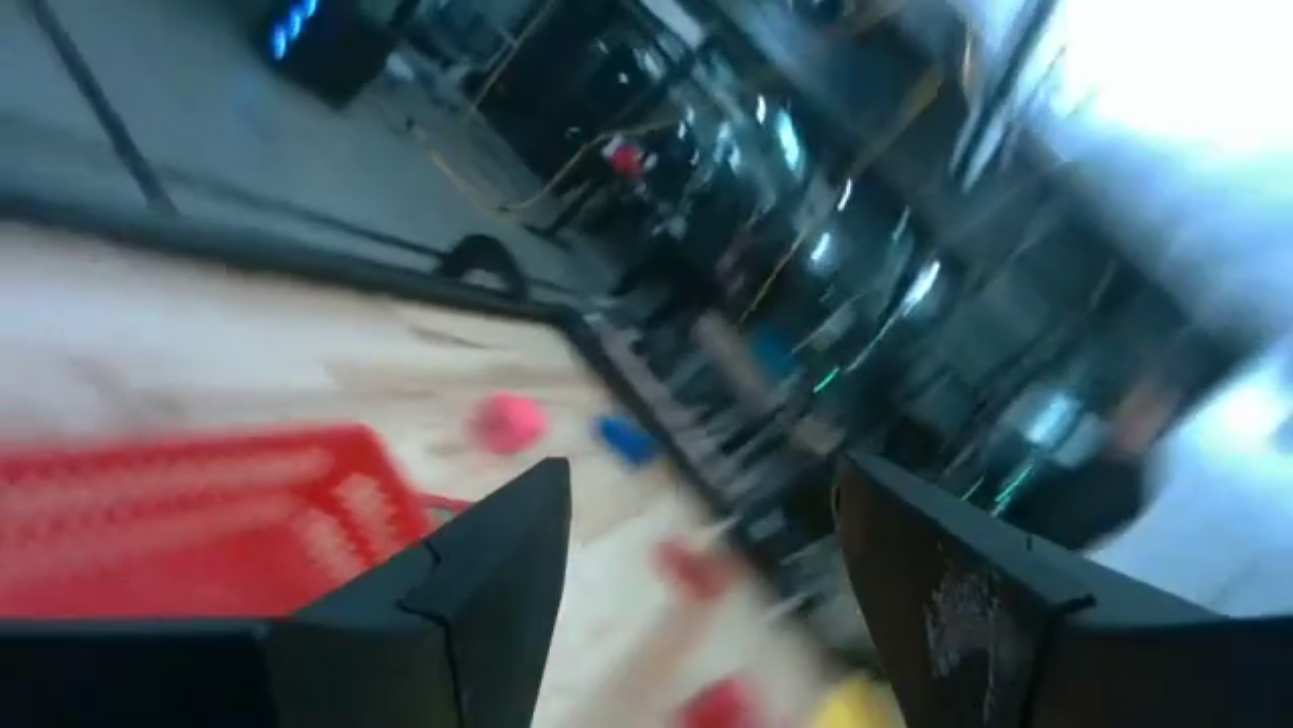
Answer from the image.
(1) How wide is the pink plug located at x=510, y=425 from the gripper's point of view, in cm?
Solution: Close to 5.3 cm.
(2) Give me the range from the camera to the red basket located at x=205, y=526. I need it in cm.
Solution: 24.8 cm from the camera.
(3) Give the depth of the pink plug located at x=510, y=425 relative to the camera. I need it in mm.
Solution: About 475 mm.
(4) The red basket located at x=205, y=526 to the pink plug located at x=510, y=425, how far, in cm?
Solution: I get 23.9 cm.
